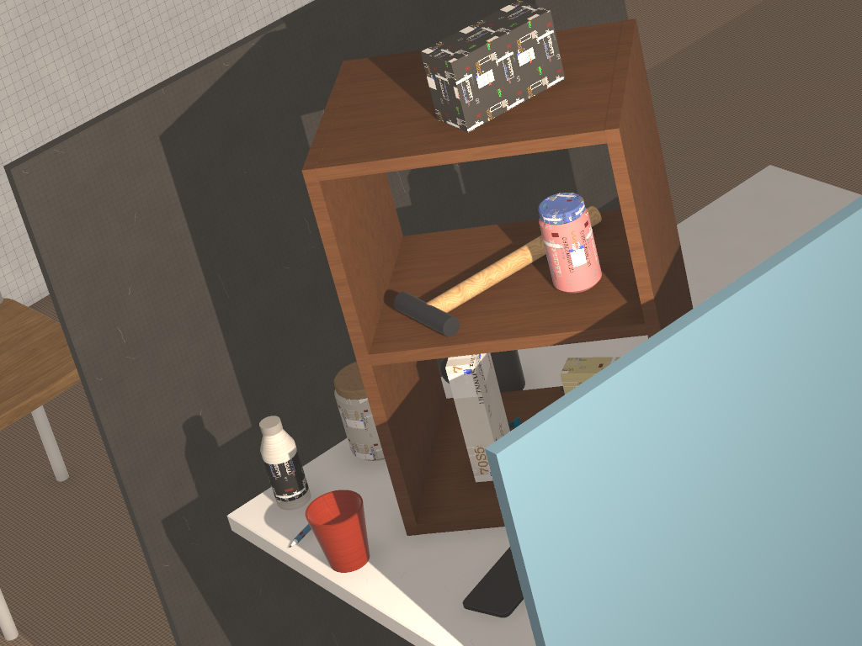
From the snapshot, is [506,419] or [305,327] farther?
[305,327]

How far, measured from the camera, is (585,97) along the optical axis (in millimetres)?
2908

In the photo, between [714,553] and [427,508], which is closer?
[714,553]

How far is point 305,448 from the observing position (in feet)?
12.45

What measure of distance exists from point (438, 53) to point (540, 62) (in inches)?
5.39

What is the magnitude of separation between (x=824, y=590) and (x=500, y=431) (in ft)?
1.64

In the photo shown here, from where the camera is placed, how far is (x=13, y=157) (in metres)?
5.75

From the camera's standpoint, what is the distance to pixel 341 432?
12.579ft

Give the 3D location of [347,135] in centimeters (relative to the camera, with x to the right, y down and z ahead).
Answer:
(-10.5, -23.4, 296.7)

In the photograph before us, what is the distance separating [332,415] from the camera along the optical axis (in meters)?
3.81

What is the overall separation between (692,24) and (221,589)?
3083 mm

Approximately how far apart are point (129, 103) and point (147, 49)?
255.0 centimetres

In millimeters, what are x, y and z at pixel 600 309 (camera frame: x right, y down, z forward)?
(216, -17, 3016)

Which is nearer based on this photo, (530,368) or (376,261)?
(376,261)

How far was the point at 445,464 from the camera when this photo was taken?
10.811ft

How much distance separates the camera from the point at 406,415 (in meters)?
3.20

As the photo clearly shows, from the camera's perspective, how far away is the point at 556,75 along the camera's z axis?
2.95 meters

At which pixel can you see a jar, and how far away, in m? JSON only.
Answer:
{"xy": [569, 242], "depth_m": 3.018}
